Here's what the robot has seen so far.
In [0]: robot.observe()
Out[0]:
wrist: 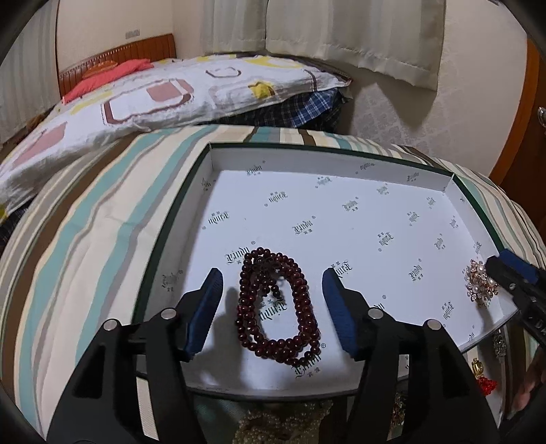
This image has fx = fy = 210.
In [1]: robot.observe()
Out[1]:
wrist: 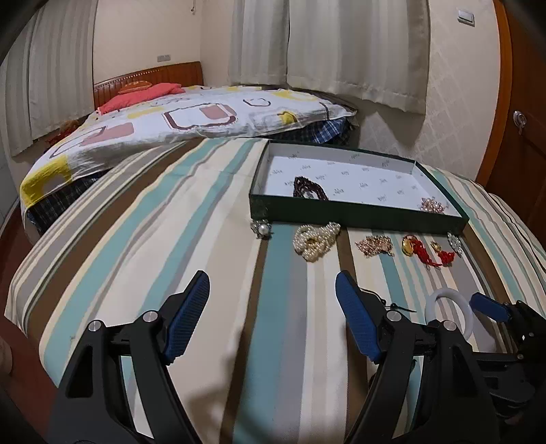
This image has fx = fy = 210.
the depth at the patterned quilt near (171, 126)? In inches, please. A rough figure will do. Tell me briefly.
Approximately 22 inches.
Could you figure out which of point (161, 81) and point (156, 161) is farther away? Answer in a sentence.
Point (161, 81), it's more distant.
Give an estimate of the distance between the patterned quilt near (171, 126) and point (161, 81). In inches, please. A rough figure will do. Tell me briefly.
Close to 83 inches.
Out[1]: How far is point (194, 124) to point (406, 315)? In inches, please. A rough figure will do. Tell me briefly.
Close to 28 inches.
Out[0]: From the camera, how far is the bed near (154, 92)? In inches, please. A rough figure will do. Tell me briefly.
Somewhere near 17 inches.
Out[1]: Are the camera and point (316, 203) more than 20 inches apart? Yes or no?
No.
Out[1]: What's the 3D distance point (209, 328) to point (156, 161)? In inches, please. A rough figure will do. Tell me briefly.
Close to 16 inches.
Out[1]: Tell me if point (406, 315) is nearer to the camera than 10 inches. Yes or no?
Yes.
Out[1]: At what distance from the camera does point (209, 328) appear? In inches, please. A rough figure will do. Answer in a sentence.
It's roughly 6 inches from the lens.
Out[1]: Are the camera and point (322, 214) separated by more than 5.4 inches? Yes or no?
Yes.
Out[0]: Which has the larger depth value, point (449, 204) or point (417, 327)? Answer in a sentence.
Point (449, 204) lies farther out.
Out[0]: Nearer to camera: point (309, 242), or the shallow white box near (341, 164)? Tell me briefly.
point (309, 242)
